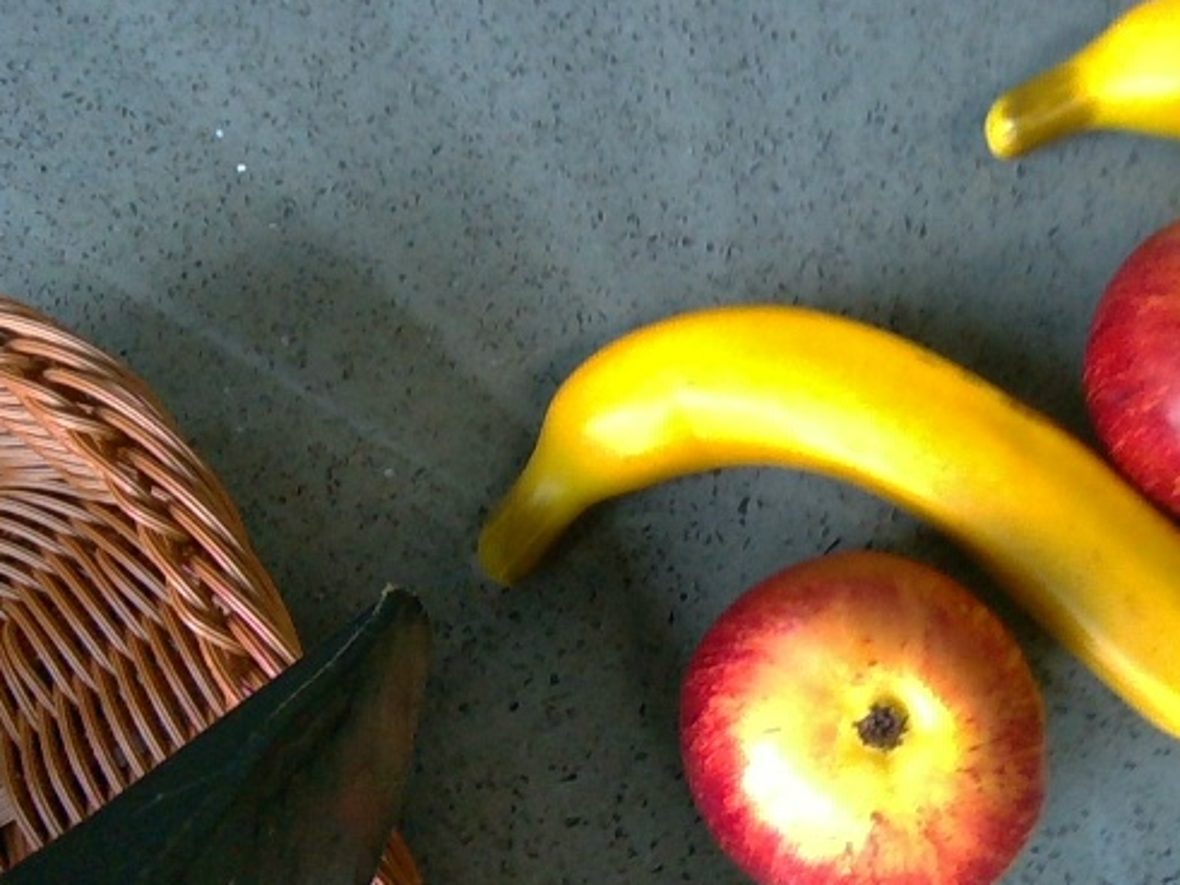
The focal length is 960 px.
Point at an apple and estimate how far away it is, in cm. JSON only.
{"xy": [861, 734], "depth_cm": 17.0}
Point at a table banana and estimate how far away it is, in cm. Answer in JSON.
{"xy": [808, 390], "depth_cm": 21.9}
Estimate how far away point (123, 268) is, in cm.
28.9
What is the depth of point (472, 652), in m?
0.247
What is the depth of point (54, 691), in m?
0.234
